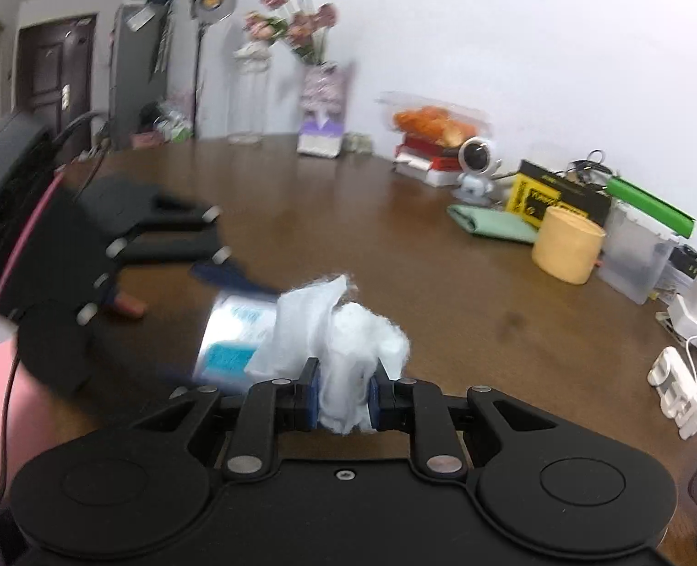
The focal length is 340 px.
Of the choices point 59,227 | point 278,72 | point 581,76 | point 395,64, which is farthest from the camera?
point 278,72

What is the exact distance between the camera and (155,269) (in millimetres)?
286

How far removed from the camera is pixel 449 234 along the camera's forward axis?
0.466 meters

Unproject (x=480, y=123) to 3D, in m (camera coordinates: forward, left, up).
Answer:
(0.643, -0.287, 0.344)

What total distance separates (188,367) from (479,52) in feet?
2.714

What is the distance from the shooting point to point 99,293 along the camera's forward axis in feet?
0.461

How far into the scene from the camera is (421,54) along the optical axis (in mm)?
726

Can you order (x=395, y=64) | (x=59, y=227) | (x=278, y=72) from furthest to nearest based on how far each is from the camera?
(x=278, y=72)
(x=395, y=64)
(x=59, y=227)

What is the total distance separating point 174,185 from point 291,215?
234mm

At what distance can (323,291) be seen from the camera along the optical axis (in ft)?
0.515

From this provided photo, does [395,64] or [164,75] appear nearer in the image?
[395,64]

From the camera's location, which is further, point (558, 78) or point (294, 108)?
point (294, 108)

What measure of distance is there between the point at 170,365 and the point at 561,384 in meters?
0.293

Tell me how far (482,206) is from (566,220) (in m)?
0.266

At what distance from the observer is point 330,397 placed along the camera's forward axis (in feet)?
0.417

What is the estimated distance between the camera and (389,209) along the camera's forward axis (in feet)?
1.694

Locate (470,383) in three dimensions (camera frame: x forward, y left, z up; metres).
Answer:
(0.224, -0.086, -0.071)

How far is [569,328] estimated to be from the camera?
302mm

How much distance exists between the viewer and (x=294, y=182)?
1.877ft

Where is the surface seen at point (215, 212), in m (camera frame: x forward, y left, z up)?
(0.195, 0.081, 0.043)

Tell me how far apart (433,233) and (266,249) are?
232mm

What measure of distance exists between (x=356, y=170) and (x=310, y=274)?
455mm

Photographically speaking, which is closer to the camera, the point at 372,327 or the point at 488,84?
the point at 372,327
